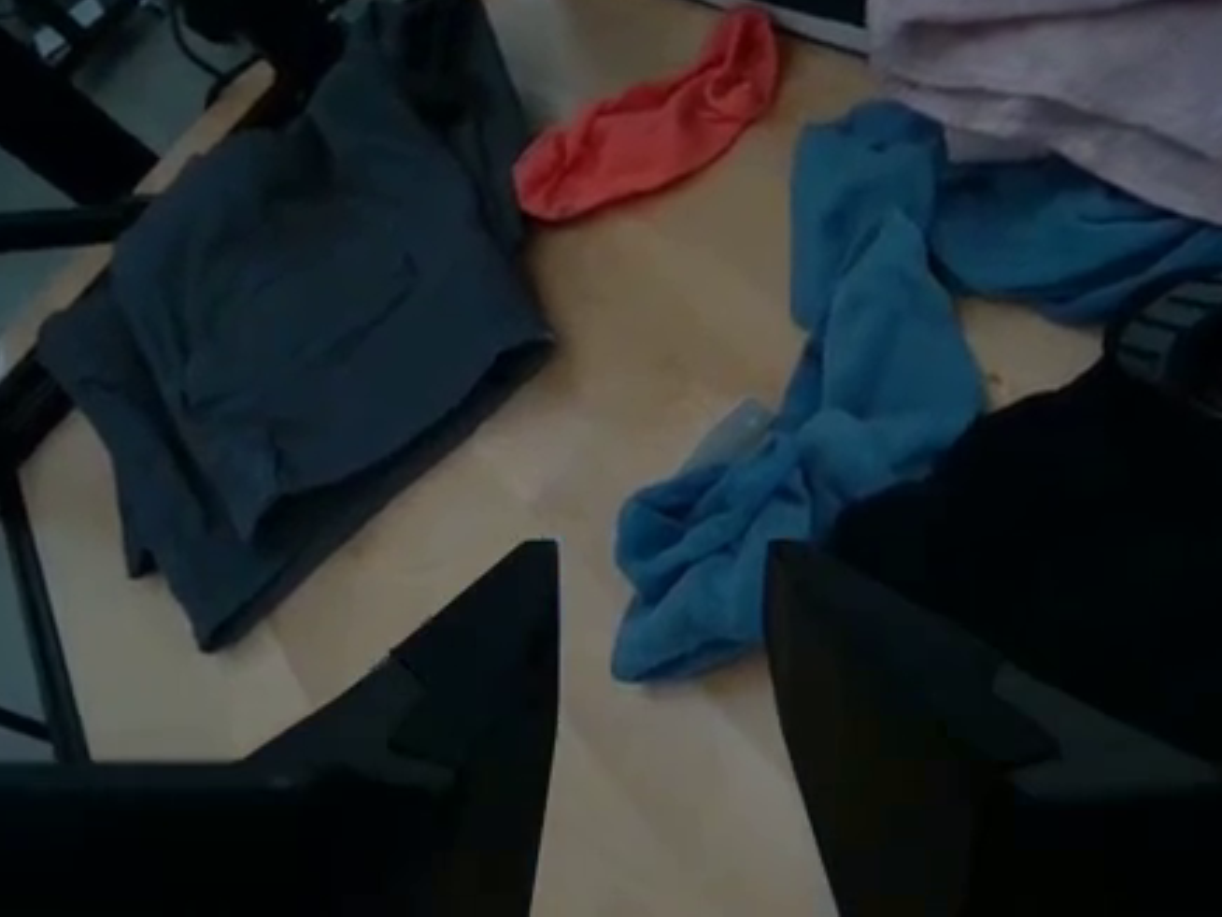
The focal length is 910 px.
**Question:** Mirror this picture across its vertical midline: is the dark cloth seen at [306, 332] now left or right of centre?
**Answer:** Right

**Question:** If I push the garment seen at [1030, 234] from its right side, will it move away from the centre or toward the centre of the photo?
**Answer:** Toward the centre

